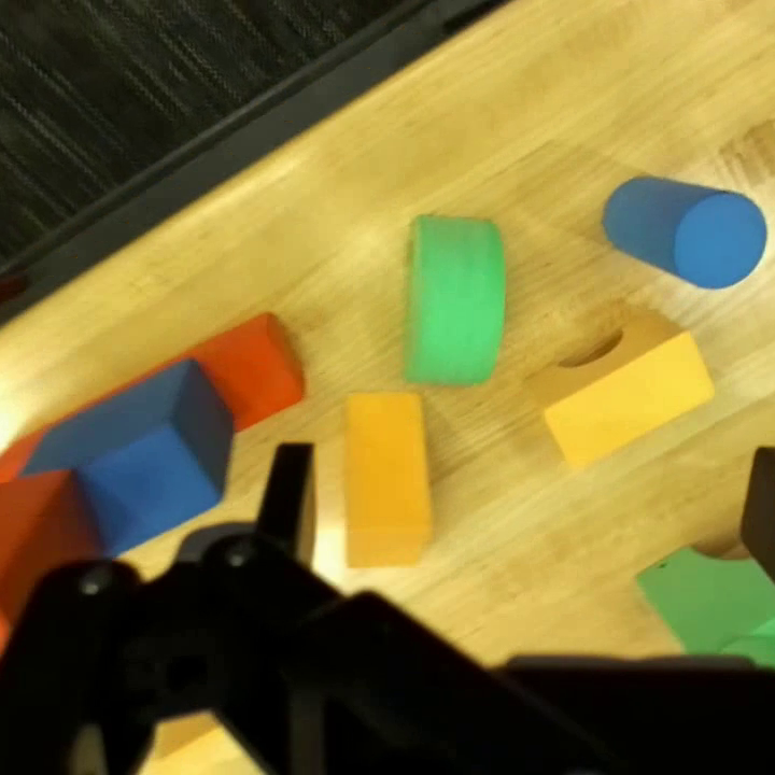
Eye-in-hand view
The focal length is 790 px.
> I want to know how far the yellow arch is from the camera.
Close to 14.5 in.
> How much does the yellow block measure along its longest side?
Looks like 3.5 in.
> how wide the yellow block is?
Something like 1.6 in.
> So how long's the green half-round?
Around 3.0 in long.
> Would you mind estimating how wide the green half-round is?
About 1.7 in.
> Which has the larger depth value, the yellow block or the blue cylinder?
The yellow block is the more distant one.
